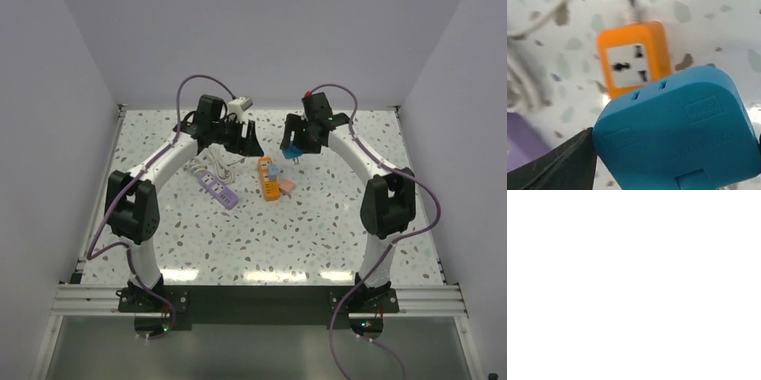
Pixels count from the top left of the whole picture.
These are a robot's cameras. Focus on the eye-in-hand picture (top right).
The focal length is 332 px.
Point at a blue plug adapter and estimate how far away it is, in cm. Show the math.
Position in the image: (677, 134)
Opposite edges: (607, 168), (746, 112)
Apparent size = sqrt((746 - 607)^2 + (168 - 112)^2) = 150 px
Real size: about 6.4 cm
Depth = focal length * real size / apparent size = 332 * 6.4 / 150 = 14.2 cm
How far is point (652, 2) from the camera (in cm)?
27.7
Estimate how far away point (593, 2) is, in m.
0.295
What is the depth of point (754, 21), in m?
0.254
